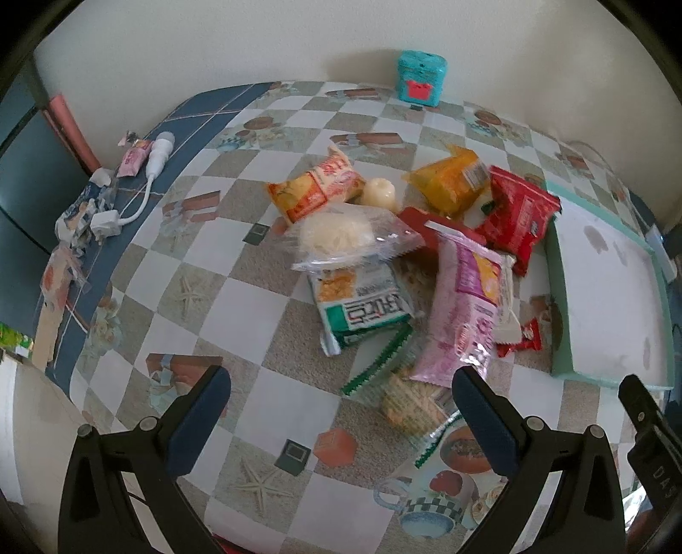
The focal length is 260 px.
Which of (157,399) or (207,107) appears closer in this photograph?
(157,399)

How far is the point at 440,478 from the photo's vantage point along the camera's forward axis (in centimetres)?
14.8

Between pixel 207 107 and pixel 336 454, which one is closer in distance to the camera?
pixel 336 454

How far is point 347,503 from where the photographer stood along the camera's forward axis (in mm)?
144

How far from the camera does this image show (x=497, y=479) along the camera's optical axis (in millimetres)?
140

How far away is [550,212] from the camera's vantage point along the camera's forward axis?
0.542 feet

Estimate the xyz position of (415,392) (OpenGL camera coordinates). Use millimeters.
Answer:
(50, -66, -160)

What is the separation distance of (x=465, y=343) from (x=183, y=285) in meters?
0.248

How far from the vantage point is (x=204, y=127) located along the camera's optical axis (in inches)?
14.29

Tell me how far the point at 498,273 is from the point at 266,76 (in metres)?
0.604

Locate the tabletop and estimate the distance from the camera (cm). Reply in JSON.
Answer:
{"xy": [264, 409], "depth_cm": 17.8}

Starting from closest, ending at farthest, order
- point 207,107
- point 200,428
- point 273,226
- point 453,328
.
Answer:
point 200,428
point 453,328
point 273,226
point 207,107

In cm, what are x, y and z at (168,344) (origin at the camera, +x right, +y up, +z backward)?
(-16.0, -4.7, -20.3)

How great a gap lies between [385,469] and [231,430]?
11.9 centimetres

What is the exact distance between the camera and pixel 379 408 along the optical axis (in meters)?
0.174

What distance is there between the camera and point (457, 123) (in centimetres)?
32.0

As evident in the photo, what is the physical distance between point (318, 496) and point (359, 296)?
0.152 meters

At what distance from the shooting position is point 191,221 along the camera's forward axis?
0.261 metres
